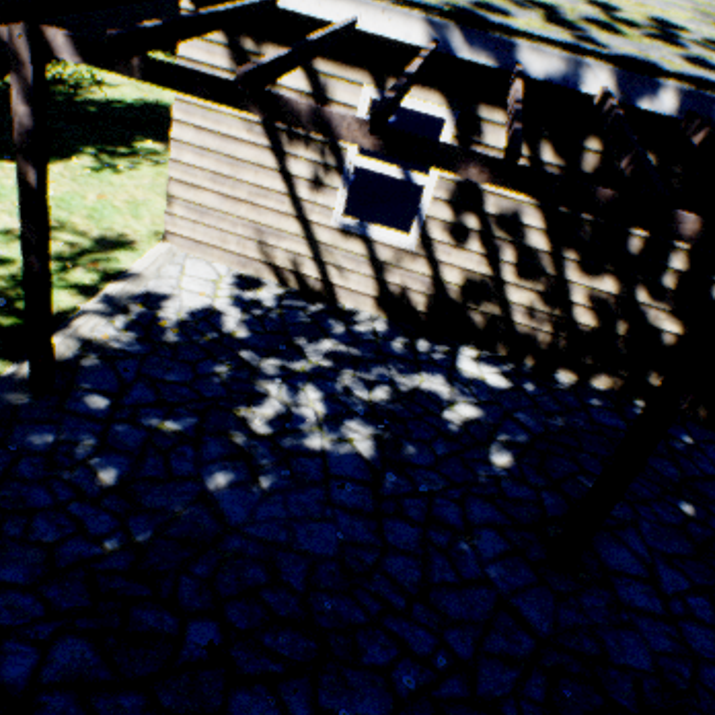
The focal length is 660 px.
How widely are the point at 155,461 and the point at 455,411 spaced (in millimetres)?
3200

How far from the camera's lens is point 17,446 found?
5.17 metres

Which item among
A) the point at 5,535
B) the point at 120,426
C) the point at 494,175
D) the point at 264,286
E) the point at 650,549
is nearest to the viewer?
the point at 494,175

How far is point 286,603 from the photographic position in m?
4.67

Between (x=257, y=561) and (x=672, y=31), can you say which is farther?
(x=672, y=31)

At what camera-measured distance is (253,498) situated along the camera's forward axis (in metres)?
5.38

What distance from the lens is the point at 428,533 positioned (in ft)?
18.3

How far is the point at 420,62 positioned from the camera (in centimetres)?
513

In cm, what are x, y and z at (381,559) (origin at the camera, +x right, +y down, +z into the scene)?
(17, 161, 521)

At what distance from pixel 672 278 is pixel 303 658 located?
5615mm

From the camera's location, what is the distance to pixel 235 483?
546cm

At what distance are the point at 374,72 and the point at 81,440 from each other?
466 centimetres

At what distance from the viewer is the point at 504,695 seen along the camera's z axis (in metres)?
4.54

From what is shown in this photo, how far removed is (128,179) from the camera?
9827 millimetres

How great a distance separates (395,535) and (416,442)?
1240mm

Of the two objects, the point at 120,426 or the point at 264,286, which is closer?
the point at 120,426

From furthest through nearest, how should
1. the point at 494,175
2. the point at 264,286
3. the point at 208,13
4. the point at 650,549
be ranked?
the point at 264,286 → the point at 650,549 → the point at 208,13 → the point at 494,175

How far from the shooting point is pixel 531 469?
6.60 m

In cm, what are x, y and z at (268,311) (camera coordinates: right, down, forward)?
(-109, -55, 777)

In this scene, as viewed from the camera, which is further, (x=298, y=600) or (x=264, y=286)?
(x=264, y=286)

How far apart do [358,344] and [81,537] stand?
3916 millimetres

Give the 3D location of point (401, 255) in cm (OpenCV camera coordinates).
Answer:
(50, -120, 786)

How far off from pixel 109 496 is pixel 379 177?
903 centimetres
